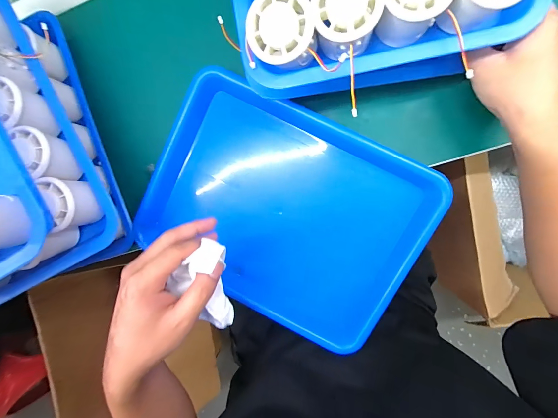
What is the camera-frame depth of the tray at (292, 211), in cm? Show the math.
Edges: (162, 154), (408, 272)
Real size across the view ~ 35.6 cm
Size in pixels = sqrt((408 - 162)**2 + (272 - 154)**2) = 273 px
Focal length ~ 280 px
Distance from the camera = focal length * real size / size in pixels = 280 * 35.6 / 273 = 36.5 cm
